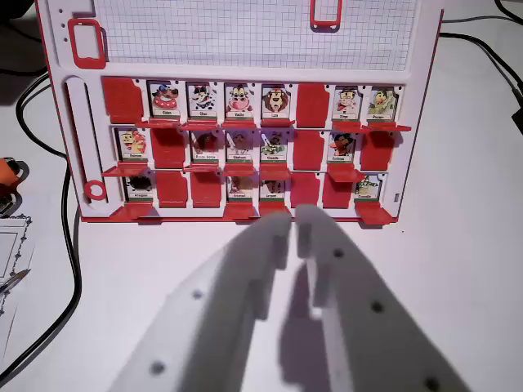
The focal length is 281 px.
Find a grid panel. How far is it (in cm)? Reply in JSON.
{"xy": [245, 33], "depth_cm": 22.2}
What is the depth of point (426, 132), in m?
0.347
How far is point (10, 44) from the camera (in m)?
0.388
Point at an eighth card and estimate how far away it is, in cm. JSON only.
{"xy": [382, 102], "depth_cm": 25.0}
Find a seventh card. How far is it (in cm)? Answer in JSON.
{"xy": [348, 102], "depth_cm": 24.9}
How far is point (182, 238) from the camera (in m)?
0.279
